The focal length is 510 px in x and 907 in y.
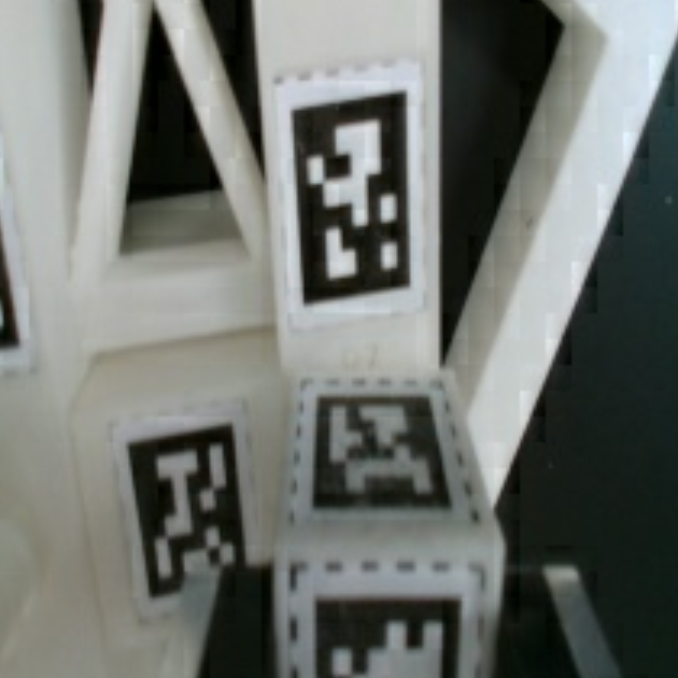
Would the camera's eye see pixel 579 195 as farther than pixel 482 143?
No

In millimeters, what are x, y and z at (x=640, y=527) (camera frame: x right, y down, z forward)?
(133, 47, 225)

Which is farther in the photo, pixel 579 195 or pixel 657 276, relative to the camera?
pixel 657 276

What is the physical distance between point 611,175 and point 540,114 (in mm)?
28

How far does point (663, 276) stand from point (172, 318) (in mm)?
185

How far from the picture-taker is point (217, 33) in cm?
17.3

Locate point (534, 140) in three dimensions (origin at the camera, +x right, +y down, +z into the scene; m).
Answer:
(0.069, -0.040, 0.181)

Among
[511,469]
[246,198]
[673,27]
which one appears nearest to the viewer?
[246,198]

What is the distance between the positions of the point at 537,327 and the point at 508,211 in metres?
0.028

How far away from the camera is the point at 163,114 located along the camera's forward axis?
0.177 m

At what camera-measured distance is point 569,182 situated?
16.2 cm

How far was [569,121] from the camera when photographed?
163 millimetres

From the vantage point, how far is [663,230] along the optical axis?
0.645 ft

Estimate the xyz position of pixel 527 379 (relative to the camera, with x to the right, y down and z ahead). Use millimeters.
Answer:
(65, 8, 175)

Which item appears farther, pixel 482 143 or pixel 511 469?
pixel 511 469

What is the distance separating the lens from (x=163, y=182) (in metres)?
0.182

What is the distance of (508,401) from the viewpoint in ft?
0.578

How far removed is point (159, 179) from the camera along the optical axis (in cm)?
18.1

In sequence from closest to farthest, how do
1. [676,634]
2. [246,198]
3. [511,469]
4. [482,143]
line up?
[246,198] < [482,143] < [511,469] < [676,634]

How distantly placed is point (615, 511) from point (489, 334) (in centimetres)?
9.3

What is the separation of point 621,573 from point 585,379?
6.1 cm

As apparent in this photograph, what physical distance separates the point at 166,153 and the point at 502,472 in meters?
0.135

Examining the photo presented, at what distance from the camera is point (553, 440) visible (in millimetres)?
213
